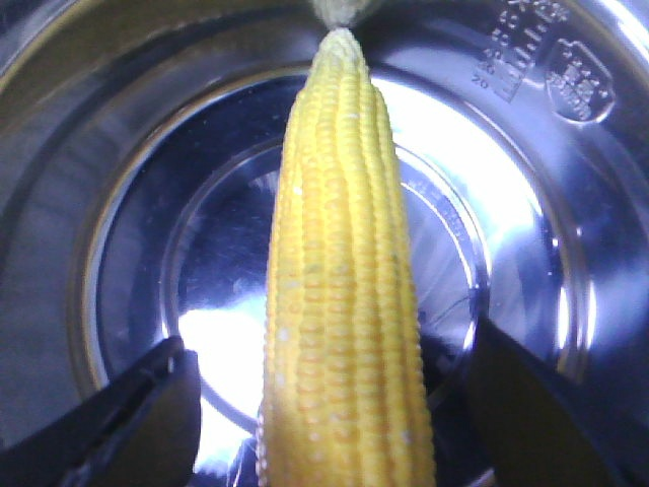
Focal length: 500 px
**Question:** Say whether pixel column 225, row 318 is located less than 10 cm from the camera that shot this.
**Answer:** no

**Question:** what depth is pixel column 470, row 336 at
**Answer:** 19.6 cm

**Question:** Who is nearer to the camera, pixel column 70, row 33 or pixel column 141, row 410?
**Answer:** pixel column 141, row 410

